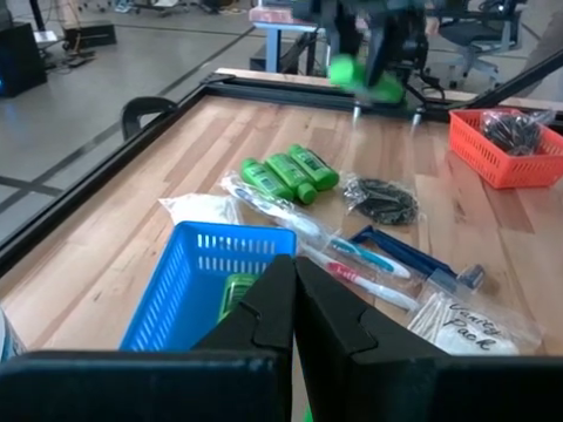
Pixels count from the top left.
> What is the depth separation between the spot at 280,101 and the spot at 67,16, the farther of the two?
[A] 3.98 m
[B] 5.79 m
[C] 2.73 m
[A]
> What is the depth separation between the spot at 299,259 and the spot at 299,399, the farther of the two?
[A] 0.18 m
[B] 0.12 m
[A]
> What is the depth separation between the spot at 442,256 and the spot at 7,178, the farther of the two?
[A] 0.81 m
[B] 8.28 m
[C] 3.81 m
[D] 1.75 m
[D]
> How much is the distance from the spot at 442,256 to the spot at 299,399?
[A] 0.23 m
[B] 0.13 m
[A]
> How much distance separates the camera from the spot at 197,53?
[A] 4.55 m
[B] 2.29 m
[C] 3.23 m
[A]
